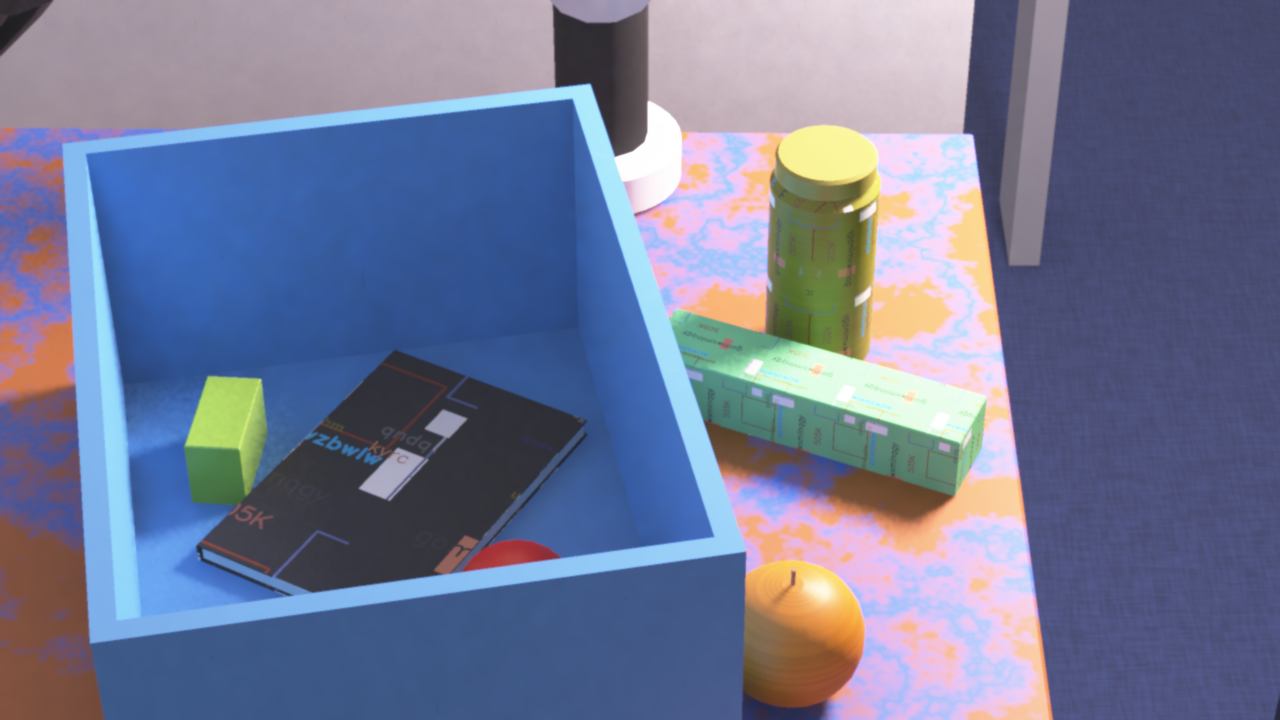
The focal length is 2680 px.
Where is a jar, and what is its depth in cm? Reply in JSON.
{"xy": [823, 240], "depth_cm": 153.5}
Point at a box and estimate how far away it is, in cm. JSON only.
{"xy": [226, 440], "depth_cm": 149.3}
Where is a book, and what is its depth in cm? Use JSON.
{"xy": [394, 483], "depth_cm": 151.2}
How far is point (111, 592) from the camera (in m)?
1.221
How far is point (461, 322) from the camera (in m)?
1.619
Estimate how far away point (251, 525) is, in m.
1.485
